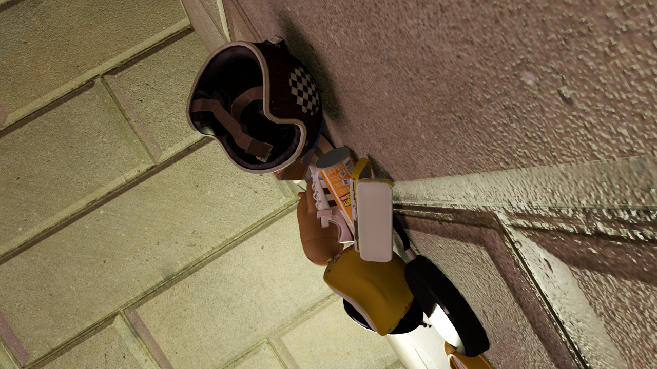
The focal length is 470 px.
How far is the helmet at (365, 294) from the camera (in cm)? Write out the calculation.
Edges: (343, 250), (406, 313)
True size: about 20.2 cm
Size in the image = sqrt((406 - 343)^2 + (313 - 250)^2) = 89 px
Depth = focal length * true size / size in the image = 470 * 20.2 / 89 = 106.7 cm
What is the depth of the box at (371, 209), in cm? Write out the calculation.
Edges: (369, 159), (369, 261)
True size: about 18.6 cm
Size in the image = 261 - 159 = 102 px
Depth = focal length * true size / size in the image = 470 * 18.6 / 102 = 85.7 cm
